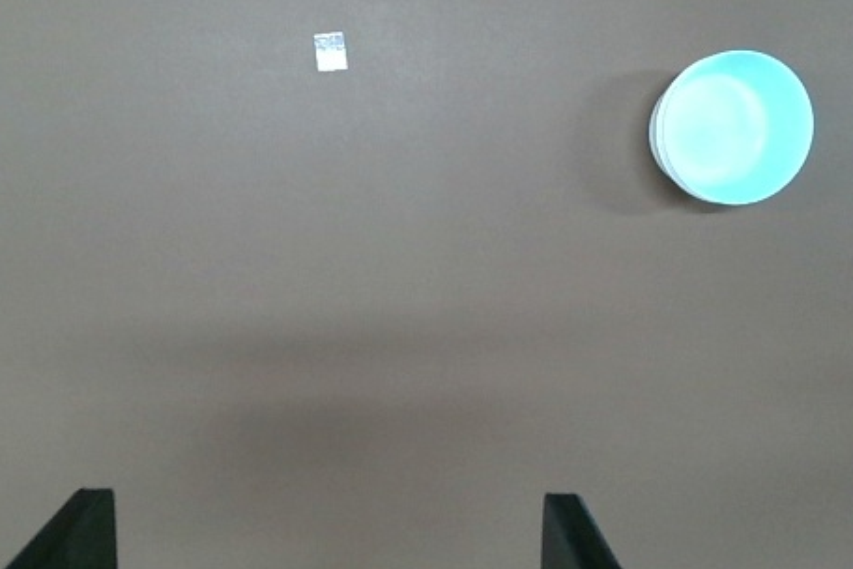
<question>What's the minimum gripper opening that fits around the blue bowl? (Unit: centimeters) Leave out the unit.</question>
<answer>12.6</answer>
